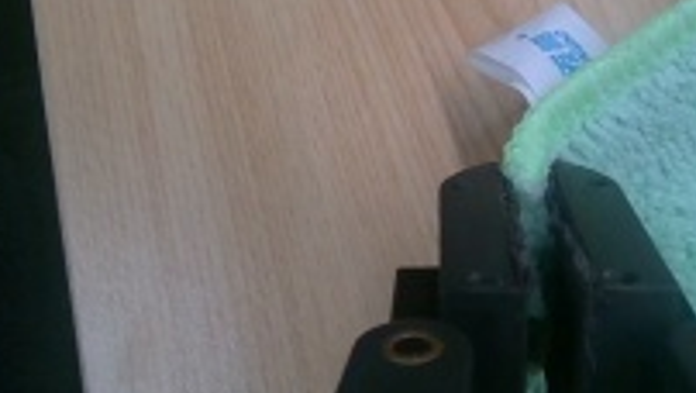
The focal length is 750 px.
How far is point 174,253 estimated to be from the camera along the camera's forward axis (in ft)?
0.49

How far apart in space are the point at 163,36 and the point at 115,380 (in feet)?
0.24

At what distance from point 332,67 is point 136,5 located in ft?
0.16

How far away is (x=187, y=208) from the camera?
0.502 ft

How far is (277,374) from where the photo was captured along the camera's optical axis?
5.36 inches

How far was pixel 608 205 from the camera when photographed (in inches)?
3.48

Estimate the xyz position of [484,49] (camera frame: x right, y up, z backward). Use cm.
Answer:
(2.7, 2.9, -14.7)

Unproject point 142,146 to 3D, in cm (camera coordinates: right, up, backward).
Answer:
(-4.1, 1.0, -16.1)

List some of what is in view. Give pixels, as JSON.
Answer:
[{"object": "white label", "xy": [539, 49]}]

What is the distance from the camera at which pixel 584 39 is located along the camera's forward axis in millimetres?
140

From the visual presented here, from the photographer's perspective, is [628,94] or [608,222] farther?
[628,94]

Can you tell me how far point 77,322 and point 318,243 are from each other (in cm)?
4.7

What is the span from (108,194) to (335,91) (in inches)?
1.96

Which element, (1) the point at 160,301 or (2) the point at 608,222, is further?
(1) the point at 160,301

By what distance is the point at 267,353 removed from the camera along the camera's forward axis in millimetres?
138

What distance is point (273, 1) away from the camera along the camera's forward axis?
17.0 centimetres

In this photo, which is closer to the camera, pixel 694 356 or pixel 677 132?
pixel 694 356

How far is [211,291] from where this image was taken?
0.476 ft
